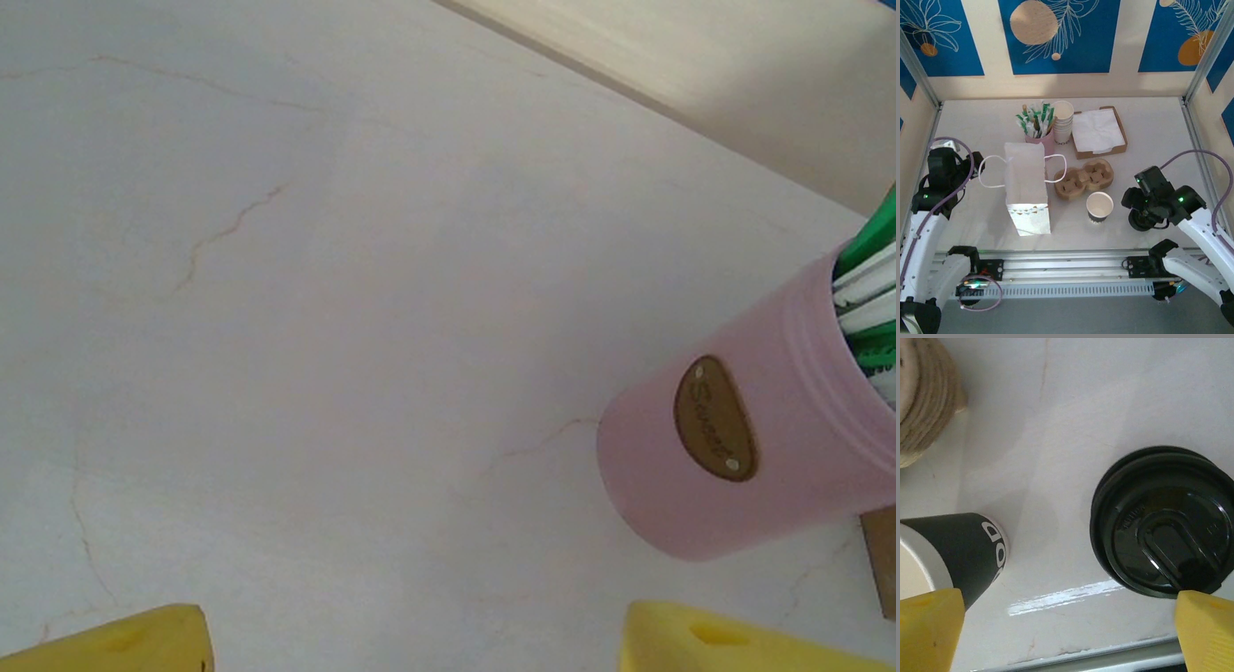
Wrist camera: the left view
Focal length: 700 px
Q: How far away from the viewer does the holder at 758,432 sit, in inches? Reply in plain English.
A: The estimated depth of the holder at 758,432 from the camera is 11.2 inches.
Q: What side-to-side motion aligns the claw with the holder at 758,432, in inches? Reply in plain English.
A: The side-to-side move that centers the gripper on the holder at 758,432 is 5.6 inches right.
